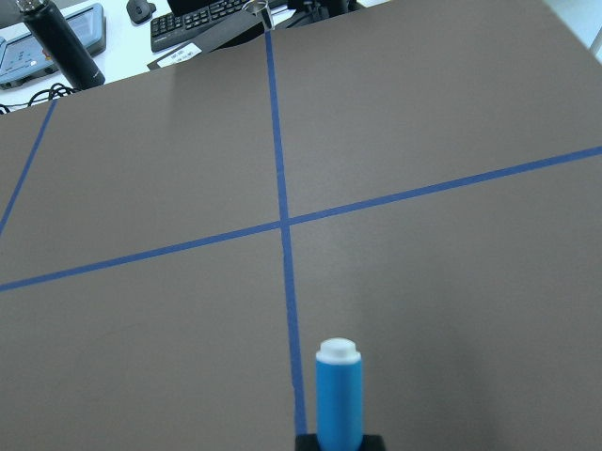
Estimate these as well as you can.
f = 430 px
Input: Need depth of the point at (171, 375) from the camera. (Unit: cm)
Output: 41.6 cm
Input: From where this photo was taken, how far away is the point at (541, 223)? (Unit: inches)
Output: 16.7 in
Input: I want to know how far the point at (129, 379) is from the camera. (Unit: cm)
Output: 42.3 cm
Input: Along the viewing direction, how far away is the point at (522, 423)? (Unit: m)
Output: 0.329 m
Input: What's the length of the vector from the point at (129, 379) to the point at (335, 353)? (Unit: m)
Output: 0.343 m
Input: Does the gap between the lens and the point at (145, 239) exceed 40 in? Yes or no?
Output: No
